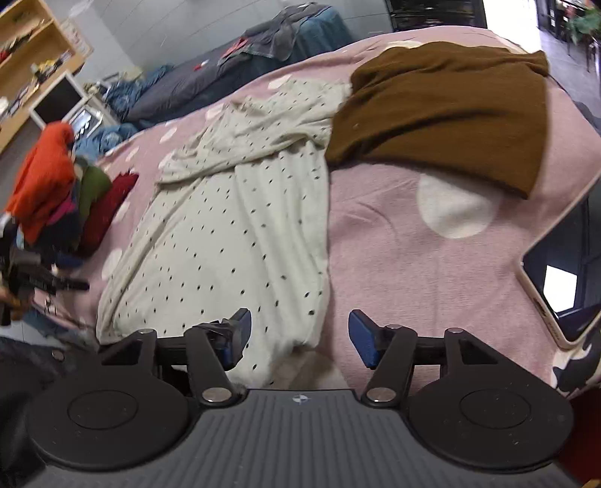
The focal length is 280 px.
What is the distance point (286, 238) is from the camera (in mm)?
271

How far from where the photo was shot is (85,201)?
0.51m

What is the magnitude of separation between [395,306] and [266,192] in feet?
0.71

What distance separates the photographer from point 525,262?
0.461ft

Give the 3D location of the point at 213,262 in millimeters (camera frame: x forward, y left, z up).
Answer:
(329, 110, -18)

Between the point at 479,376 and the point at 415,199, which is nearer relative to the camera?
the point at 479,376

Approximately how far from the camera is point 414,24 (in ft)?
2.46

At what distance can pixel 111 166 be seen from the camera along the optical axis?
0.88 m

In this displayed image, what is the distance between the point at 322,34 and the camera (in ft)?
3.10

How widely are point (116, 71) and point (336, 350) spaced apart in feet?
10.09

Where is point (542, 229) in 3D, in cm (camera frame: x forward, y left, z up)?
(15.0, -17.7, 1.4)

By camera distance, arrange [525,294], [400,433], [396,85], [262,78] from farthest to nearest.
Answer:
[262,78] > [396,85] > [525,294] > [400,433]

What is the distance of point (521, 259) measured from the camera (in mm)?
144

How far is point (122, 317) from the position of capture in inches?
14.45

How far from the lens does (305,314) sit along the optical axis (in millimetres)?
194

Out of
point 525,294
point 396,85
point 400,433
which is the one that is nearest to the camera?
point 400,433

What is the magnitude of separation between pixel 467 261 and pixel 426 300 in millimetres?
41

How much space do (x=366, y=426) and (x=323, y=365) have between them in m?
0.15

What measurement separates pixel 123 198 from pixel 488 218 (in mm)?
763

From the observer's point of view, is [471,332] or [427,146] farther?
[427,146]

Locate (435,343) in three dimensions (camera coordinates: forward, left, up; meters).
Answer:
(0.081, -0.043, -0.031)

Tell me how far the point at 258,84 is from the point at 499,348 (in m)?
0.76

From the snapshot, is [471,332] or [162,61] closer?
[471,332]
